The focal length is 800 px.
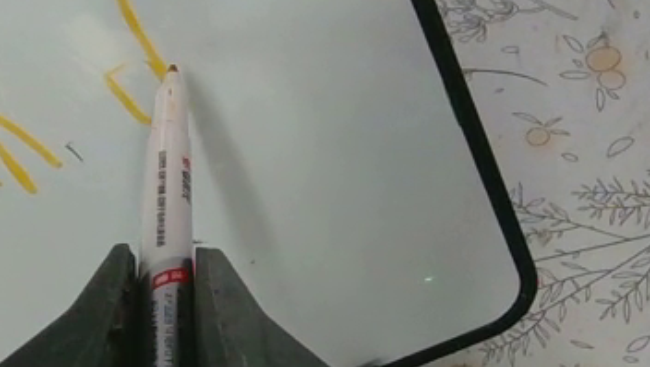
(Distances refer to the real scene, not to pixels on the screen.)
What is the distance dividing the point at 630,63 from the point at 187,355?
0.911 feet

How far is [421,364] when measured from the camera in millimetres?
287

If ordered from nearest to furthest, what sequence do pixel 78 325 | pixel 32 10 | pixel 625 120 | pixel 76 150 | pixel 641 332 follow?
1. pixel 78 325
2. pixel 32 10
3. pixel 76 150
4. pixel 641 332
5. pixel 625 120

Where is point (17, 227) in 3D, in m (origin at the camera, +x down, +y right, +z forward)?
(0.014, -0.093, 0.230)

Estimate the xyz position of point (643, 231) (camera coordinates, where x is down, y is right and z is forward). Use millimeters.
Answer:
(17, 114, 320)

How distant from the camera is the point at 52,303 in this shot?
245mm

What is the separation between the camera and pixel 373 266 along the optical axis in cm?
25.5

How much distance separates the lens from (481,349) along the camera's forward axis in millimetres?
312

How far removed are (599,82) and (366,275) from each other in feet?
0.478

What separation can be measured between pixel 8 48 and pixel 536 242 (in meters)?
0.212

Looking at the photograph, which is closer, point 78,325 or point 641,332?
point 78,325

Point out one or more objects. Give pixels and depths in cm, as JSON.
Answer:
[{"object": "partly drawn letter", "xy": [137, 30], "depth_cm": 20.5}, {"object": "white marker", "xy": [167, 181], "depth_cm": 16.6}]

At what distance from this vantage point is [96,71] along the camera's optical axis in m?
0.209

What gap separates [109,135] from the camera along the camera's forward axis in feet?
0.719

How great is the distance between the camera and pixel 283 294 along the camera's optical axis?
0.257 m

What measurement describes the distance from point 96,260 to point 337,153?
0.080 metres

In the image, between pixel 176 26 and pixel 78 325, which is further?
pixel 176 26

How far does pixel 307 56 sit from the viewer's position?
0.702 ft
